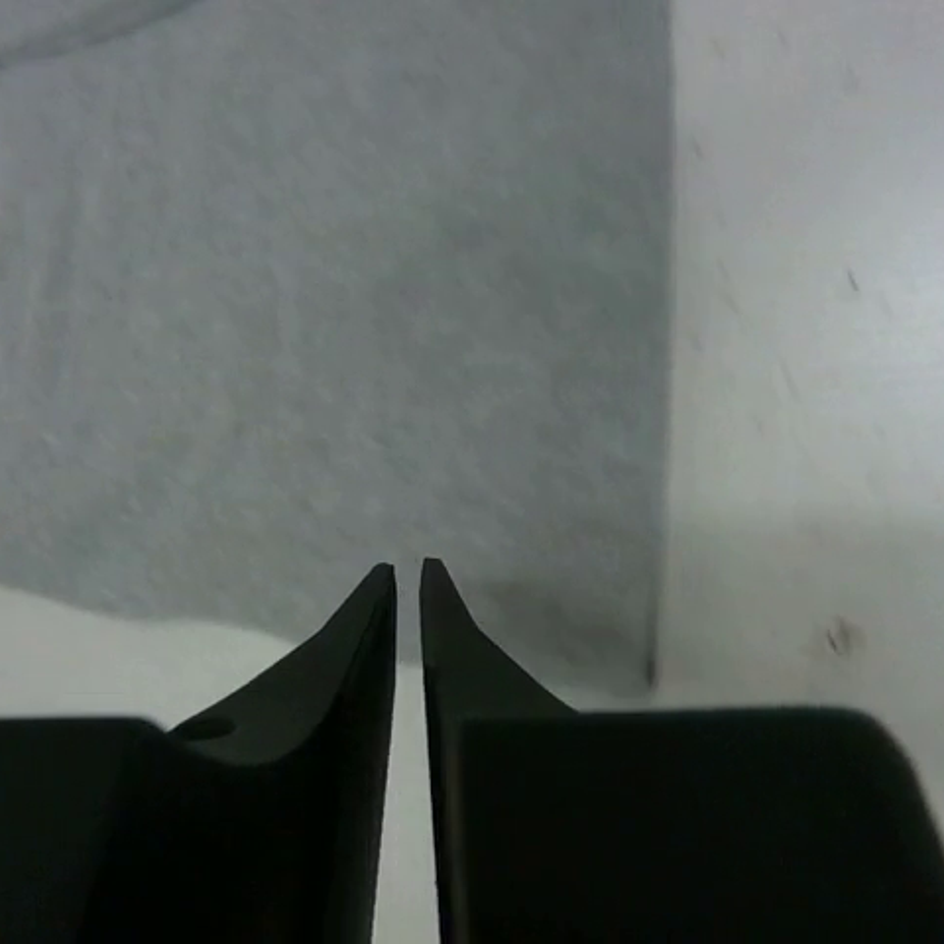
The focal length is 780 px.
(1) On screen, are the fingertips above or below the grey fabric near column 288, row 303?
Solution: below
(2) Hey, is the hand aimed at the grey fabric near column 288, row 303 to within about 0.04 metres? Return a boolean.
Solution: false
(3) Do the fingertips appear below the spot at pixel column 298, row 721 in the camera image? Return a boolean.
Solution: false
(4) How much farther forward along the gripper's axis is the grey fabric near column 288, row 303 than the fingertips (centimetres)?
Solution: 13 centimetres
